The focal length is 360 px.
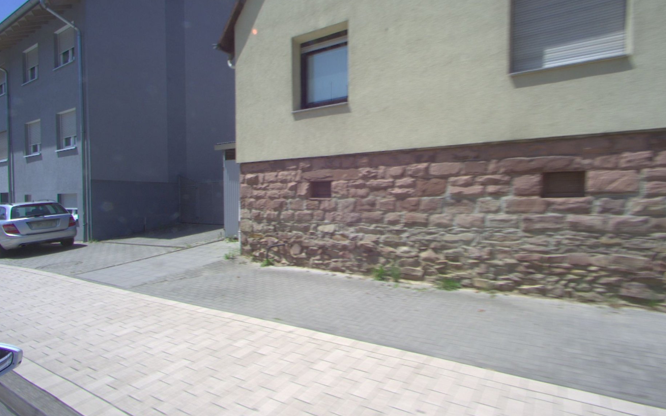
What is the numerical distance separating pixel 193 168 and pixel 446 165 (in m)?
11.9

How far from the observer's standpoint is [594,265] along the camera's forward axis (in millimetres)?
4391

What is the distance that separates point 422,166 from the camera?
549cm

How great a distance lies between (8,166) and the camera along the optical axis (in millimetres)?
15874

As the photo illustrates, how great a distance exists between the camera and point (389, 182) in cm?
583

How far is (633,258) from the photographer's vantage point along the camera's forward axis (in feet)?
13.7

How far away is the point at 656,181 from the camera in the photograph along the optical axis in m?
4.06

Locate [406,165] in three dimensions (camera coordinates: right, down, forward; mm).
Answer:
(1189, -651, 5706)

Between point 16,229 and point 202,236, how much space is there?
465 centimetres

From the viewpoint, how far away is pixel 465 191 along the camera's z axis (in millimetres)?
5175

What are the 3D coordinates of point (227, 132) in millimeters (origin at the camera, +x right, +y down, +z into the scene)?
(-4719, -3281, 16078)

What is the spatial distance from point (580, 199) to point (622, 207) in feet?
1.40

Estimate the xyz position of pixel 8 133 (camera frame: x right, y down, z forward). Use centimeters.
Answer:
(-1435, -319, 1597)

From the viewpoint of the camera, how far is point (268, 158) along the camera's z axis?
724 centimetres

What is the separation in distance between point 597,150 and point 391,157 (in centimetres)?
273

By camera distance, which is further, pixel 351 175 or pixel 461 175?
pixel 351 175

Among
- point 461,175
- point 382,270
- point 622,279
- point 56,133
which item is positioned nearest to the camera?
point 622,279

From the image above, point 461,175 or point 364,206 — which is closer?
point 461,175

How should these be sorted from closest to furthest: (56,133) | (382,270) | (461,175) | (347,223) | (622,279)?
(622,279) < (461,175) < (382,270) < (347,223) < (56,133)

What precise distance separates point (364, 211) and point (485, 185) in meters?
1.99

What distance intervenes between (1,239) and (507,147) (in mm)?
12241

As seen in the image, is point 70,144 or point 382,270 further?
point 70,144

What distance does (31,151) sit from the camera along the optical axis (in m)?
14.6
